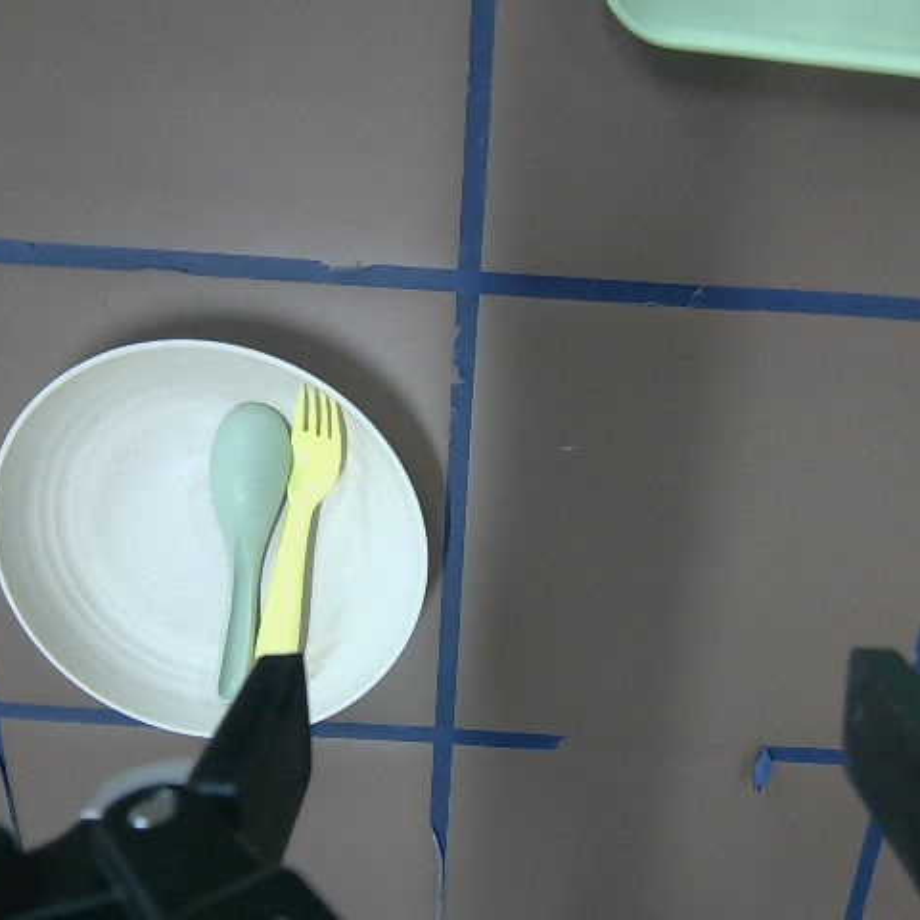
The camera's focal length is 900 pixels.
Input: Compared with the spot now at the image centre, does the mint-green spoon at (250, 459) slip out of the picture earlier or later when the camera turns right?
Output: earlier
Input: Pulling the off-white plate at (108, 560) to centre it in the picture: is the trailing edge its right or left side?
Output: left
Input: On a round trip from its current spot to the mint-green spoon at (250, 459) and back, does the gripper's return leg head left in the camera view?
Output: no
